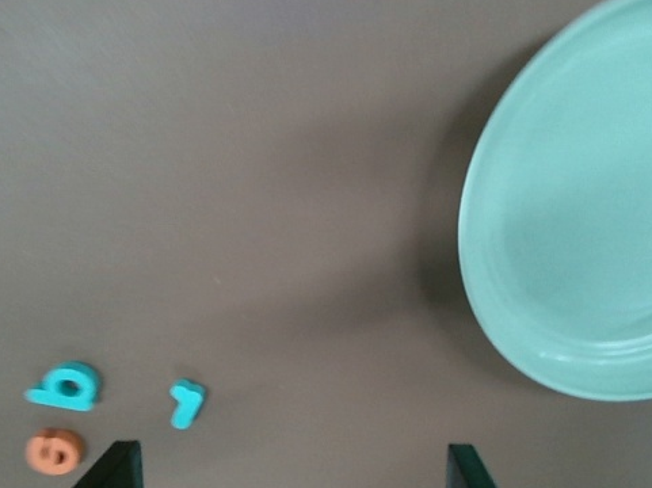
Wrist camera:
Q: how far are the fingertips from the green plate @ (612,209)?
About 19.7cm
